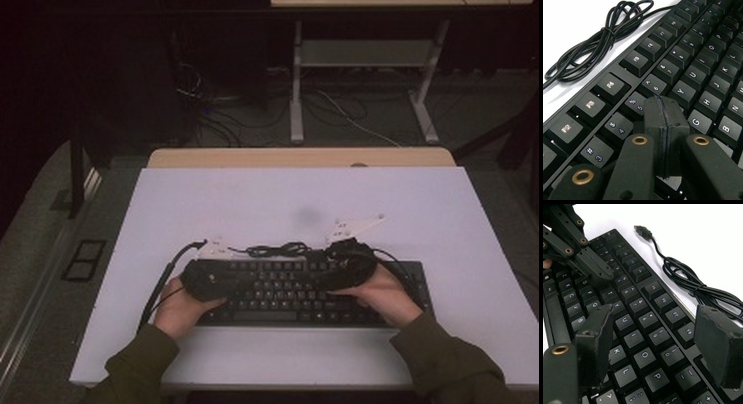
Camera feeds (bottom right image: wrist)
pixel (570, 290) observed depth:
202 mm
estimated 3D distance, pixel (647, 256) to the keyboard seen at (634, 329):
123 mm
closer to viewer the keyboard seen at (634, 329) vs pixel (647, 256):
the keyboard seen at (634, 329)
